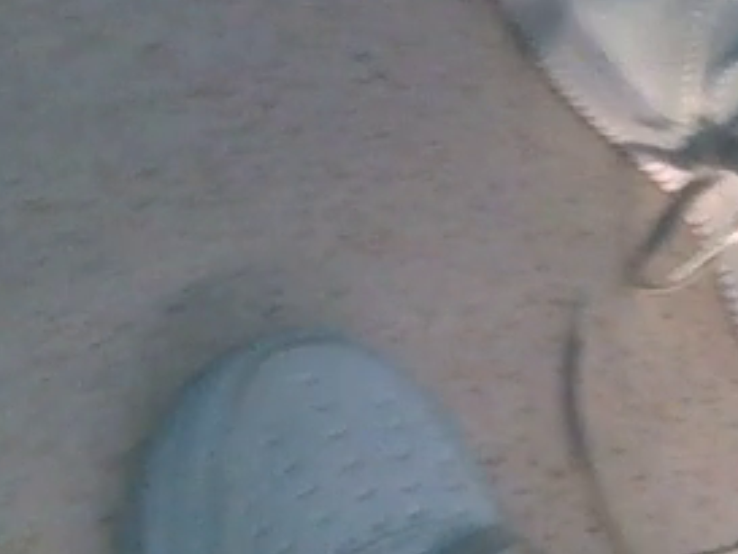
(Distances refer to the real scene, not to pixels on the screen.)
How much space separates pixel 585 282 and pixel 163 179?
13.9cm

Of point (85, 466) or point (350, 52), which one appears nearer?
point (85, 466)

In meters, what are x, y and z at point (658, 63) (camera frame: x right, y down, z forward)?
(0.092, -0.067, 0.330)

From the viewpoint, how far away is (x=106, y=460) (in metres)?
0.291

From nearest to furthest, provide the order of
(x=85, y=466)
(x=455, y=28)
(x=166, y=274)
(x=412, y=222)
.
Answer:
(x=85, y=466) < (x=166, y=274) < (x=412, y=222) < (x=455, y=28)

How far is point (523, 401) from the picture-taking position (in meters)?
0.326

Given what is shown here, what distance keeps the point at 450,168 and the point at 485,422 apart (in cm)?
8.7

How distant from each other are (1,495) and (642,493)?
187mm

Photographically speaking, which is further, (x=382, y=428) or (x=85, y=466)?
(x=85, y=466)

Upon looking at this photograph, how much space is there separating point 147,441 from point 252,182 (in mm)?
88

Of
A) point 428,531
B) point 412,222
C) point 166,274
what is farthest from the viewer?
point 412,222

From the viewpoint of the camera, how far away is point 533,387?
1.077 ft

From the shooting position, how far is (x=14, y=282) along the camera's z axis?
11.97 inches

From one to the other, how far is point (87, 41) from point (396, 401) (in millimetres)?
160

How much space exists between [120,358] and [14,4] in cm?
12.0

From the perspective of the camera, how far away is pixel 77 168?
0.321 metres

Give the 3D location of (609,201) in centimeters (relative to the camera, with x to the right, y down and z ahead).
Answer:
(8.4, -2.6, 36.2)

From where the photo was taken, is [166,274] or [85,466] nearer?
[85,466]

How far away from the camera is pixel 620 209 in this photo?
0.361 meters

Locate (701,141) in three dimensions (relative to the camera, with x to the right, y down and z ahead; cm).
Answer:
(10.5, -4.3, 32.7)

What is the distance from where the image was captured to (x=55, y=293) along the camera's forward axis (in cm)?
30.5

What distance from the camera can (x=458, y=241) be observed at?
342 millimetres

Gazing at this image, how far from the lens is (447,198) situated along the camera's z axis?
13.66 inches
